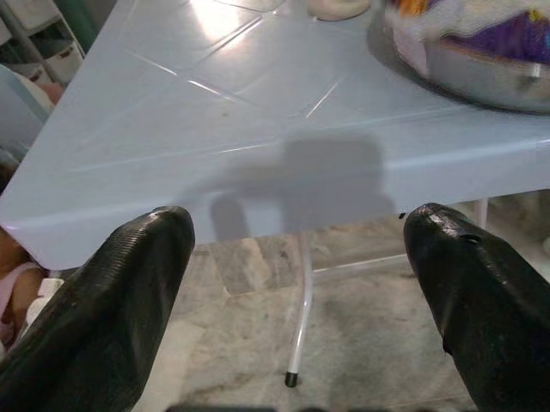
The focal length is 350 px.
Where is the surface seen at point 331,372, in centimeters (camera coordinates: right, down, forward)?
(12.2, 38.1, 79.4)

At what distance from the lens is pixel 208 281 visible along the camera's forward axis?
3.144 ft

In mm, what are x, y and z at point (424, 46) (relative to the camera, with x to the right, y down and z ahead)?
(73, -78, 171)

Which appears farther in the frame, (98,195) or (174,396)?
(174,396)

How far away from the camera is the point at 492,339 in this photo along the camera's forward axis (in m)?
0.064

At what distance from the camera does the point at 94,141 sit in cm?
21.5

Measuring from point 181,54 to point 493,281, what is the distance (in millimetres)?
280

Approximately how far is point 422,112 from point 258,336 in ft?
2.553

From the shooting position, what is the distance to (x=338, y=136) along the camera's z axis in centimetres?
18.4

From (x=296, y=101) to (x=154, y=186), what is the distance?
9.6 centimetres

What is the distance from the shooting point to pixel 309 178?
167mm

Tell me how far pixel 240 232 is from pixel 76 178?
0.099 metres

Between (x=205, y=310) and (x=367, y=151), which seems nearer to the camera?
(x=367, y=151)

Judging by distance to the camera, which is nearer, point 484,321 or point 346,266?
point 484,321

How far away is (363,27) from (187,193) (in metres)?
0.187

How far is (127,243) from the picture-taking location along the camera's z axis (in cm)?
7.2

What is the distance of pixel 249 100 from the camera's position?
21.8cm

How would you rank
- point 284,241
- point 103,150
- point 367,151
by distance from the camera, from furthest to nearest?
point 284,241 → point 103,150 → point 367,151

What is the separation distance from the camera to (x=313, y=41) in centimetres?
25.9

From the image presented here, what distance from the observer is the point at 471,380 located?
0.071 meters

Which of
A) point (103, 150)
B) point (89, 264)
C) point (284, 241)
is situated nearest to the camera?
point (89, 264)

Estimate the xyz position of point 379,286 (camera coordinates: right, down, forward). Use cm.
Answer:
(26.0, 20.7, 89.5)
